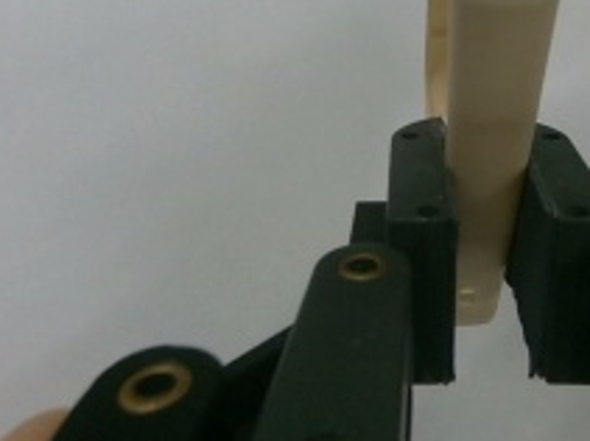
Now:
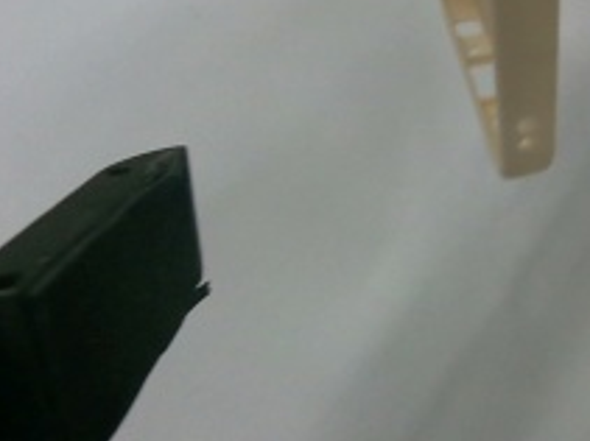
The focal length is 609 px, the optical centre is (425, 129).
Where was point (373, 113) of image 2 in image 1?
hidden
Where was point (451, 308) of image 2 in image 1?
hidden
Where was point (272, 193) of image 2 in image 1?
[363, 116]
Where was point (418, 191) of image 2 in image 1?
hidden
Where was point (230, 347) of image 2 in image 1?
[304, 254]
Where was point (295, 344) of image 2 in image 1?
hidden
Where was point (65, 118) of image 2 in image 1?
out of view
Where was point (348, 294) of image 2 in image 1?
hidden
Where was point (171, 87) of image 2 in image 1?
out of view
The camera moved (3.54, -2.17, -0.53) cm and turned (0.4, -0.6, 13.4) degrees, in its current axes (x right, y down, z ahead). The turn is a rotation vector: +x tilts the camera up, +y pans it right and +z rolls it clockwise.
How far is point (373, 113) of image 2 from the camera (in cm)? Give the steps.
In image 1: hidden, so can't triangulate
Estimated depth ≈ 23.8 cm
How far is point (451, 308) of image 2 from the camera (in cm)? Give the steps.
In image 1: hidden, so can't triangulate
Estimated depth ≈ 19.0 cm
